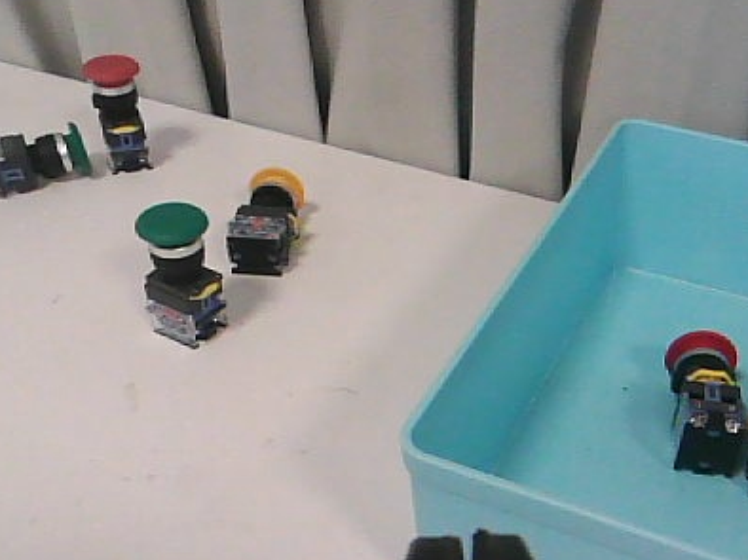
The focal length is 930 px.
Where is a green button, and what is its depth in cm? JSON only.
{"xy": [171, 224], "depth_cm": 51.2}
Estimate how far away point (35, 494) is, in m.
0.460
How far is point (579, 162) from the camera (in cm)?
66.4
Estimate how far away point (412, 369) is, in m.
0.545
